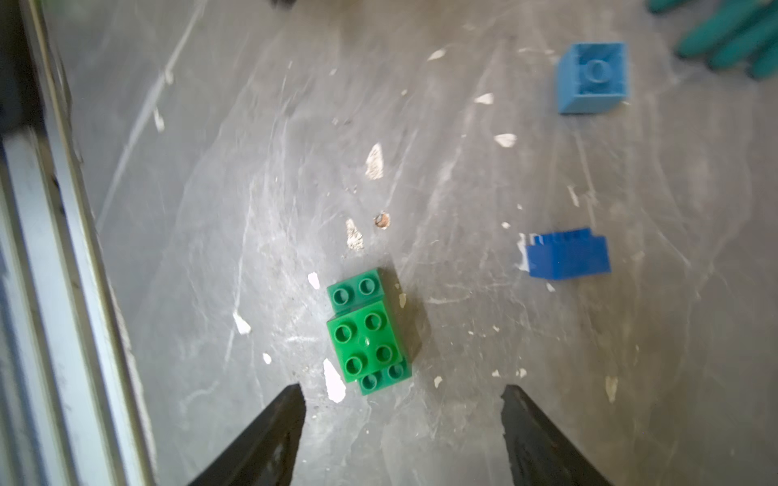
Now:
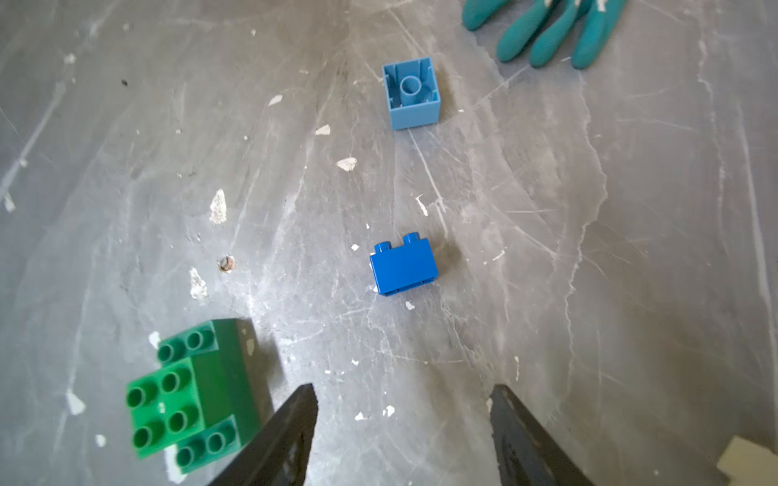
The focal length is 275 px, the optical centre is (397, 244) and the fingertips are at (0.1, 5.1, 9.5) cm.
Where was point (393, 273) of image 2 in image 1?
[574, 265]
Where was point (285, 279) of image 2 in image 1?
[438, 245]
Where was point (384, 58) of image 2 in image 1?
[555, 27]
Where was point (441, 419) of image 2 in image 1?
[565, 386]
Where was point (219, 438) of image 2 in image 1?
[393, 369]
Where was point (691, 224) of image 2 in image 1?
out of view
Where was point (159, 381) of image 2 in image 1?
[360, 320]
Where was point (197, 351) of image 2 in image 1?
[370, 297]
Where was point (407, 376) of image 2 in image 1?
[541, 347]
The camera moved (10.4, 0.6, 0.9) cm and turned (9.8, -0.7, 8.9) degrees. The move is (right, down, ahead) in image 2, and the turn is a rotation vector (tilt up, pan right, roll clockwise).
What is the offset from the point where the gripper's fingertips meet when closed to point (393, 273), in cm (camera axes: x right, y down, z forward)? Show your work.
Same point in image 1: (574, 265)
Lens distortion: small
Without the rotation = (574, 265) rotated by (-9.8, 0.7, -8.9) degrees = (587, 284)
Shift in x = 587 - 393 = 194 px
Pixels from centre = 587 - 397 = 190 px
Depth = (focal length * move right - pixels from centre * move ahead) / shift = (275 * 10.4 - 190 * 0.9) / 194 = (2860 - 171) / 194 = 2689 / 194 = 13.9 cm
Right of the camera = (x - centre x) * depth / focal length = (393 - 397) * 13.9 / 275 = -0.2 cm
Down from the camera = (y - centre y) * depth / focal length = (273 - 244) * 13.9 / 275 = 1.5 cm
Offset = (right, down, depth) - fingertips = (-0.2, 1.5, 13.9) - (0.1, 5.1, 9.5) = (-0.3, -3.6, 4.4) cm
Between the fingers? no
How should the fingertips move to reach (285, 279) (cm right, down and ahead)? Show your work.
Same point in image 1: (438, 245)
Lens distortion: small
Without the rotation = (438, 245) rotated by (-9.8, 0.7, -8.9) degrees = (445, 286)
Shift in x = 445 - 285 = 160 px
Pixels from centre = 445 - 397 = 48 px
Depth = (focal length * move right - pixels from centre * move ahead) / shift = (275 * 10.4 - 48 * 0.9) / 160 = (2860 - 43.2) / 160 = 2816.8 / 160 = 17.6 cm
Right of the camera = (x - centre x) * depth / focal length = (285 - 397) * 17.6 / 275 = -7.2 cm
Down from the camera = (y - centre y) * depth / focal length = (279 - 244) * 17.6 / 275 = 2.2 cm
Offset = (right, down, depth) - fingertips = (-7.2, 2.2, 17.6) - (0.1, 5.1, 9.5) = (-7.3, -2.9, 8.1) cm
Between the fingers? no
